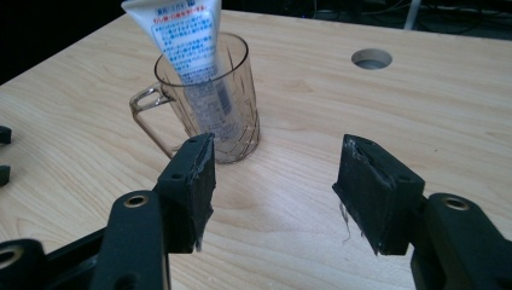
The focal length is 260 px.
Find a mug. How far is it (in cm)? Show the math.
Location: (211, 104)
Opposite edges: (132, 112), (255, 93)
Apparent size = sqrt((255 - 132)^2 + (112 - 93)^2) = 124 px
Actual size ≈ 10.0 cm
Distance from the camera = focal length * actual size / apparent size = 260 * 10.0 / 124 = 21.0 cm
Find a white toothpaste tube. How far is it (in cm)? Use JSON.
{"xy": [180, 22], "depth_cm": 17.1}
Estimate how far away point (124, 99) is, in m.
0.367
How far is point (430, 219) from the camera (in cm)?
6.5
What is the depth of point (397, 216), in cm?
7.2
